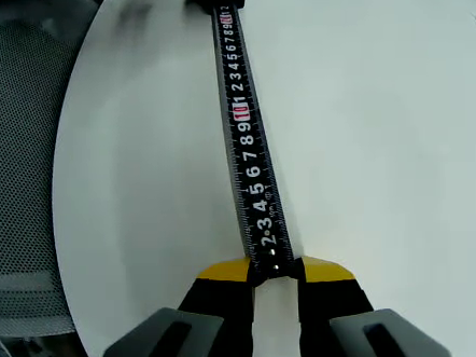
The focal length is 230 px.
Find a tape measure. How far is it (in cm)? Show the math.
Pixel: (254, 187)
Edge pixels: (227, 147), (265, 138)
Size in the image = √((265 − 227)² + (147 − 138)²) = 39 px
Real size ≈ 2.3 cm
Depth = focal length × real size ÷ size in the image = 230 × 2.3 ÷ 39 = 13.6 cm
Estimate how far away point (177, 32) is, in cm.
18.5
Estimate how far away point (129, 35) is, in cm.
19.3
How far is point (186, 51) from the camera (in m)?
0.18
